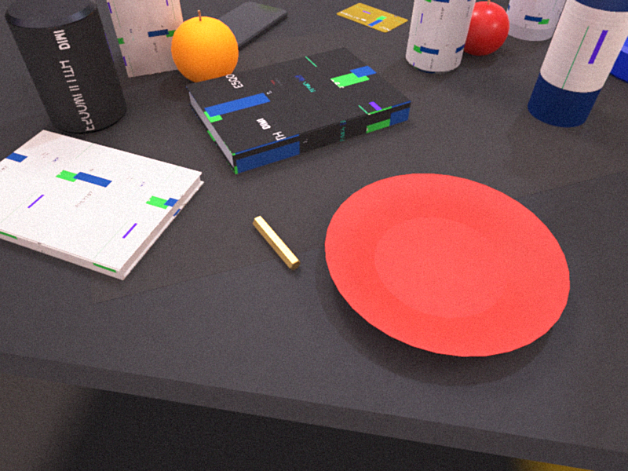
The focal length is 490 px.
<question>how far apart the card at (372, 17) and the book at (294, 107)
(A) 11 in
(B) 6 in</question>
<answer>A</answer>
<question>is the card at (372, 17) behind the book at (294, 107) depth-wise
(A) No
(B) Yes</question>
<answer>B</answer>
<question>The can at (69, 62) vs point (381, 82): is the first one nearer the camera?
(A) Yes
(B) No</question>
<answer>A</answer>
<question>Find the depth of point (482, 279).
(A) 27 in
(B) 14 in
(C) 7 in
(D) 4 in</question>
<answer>B</answer>
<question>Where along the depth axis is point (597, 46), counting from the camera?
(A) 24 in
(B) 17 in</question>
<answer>B</answer>
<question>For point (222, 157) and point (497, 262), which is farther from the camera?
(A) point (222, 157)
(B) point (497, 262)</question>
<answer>A</answer>
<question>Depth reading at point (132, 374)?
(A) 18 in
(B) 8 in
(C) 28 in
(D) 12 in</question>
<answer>D</answer>
